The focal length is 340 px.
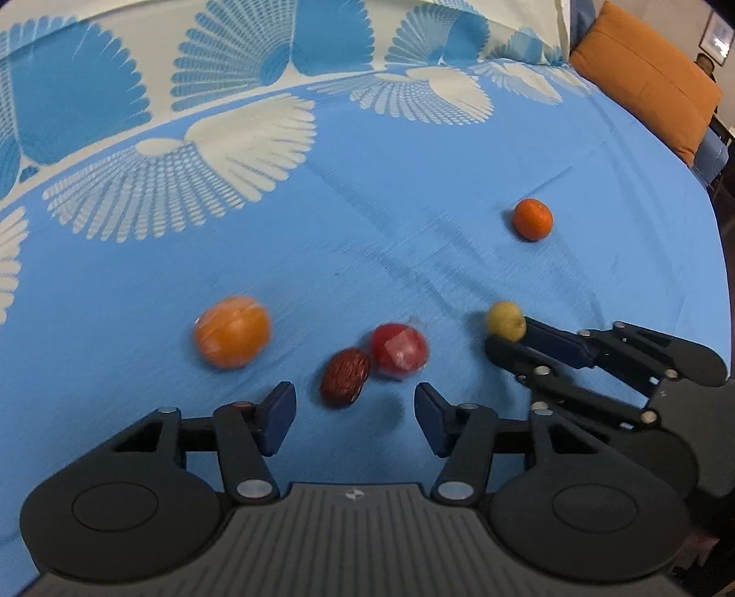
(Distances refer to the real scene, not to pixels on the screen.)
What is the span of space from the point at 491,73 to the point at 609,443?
2.008 ft

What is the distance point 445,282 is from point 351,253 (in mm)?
65

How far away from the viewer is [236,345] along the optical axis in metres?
0.158

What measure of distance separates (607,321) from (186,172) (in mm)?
362

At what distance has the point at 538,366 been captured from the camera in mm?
164

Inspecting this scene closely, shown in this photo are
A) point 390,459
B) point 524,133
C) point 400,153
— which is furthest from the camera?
point 524,133

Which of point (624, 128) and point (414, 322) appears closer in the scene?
point (414, 322)

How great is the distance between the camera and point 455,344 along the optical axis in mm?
198

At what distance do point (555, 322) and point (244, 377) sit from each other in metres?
0.207

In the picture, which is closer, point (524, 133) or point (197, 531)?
point (197, 531)

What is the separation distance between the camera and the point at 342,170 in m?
0.263

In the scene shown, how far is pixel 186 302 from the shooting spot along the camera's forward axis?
18.6cm

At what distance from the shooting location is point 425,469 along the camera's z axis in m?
0.158

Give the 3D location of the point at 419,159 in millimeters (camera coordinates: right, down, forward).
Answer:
(55, -134, 288)

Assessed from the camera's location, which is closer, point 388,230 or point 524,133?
point 388,230

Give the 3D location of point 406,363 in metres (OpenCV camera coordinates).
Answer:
(0.024, 0.028, 0.171)

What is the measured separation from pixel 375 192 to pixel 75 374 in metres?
0.247

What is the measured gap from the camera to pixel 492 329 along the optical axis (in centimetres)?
19.9

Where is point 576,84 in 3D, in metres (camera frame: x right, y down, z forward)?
(0.578, -0.591, 0.623)

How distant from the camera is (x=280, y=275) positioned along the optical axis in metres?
0.204

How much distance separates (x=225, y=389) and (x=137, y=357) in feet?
0.190

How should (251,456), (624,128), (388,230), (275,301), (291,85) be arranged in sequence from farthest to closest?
(624,128)
(291,85)
(388,230)
(275,301)
(251,456)

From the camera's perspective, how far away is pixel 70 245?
18.8 cm
